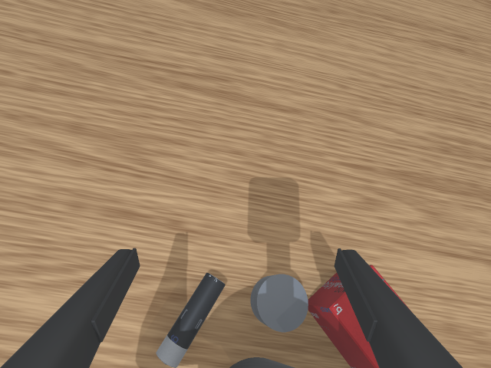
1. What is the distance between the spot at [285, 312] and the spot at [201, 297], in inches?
1.9
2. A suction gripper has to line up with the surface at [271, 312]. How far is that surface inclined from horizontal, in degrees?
0
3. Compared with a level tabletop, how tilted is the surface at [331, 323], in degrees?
90
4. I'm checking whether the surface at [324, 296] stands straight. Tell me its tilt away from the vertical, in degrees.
0
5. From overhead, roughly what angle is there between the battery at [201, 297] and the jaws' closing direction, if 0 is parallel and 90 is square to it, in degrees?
59
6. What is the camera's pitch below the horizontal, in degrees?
67
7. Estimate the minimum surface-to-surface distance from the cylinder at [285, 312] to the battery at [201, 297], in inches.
0.7
